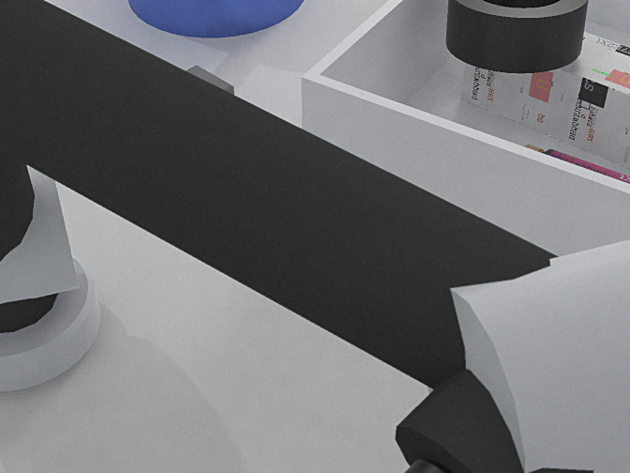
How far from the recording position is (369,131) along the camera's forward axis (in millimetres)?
760

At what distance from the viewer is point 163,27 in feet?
3.410

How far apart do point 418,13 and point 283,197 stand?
537 mm

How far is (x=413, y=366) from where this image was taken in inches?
15.37

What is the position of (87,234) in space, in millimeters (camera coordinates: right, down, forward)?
(-183, -2, 815)

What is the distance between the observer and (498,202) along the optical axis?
28.78 inches

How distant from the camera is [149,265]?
31.03 inches

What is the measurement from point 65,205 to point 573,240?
411 mm

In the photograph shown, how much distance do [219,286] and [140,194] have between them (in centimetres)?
36.0

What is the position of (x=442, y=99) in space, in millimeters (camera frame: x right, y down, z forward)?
(120, -128, 946)

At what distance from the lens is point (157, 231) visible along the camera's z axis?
1.393 ft

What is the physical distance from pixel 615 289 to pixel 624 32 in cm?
73.6

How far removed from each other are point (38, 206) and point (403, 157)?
0.270m

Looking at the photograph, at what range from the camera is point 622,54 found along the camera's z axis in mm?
872

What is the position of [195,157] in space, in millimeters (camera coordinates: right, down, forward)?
(-48, -32, 403)

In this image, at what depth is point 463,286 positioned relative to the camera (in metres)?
0.374

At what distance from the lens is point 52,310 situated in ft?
2.314
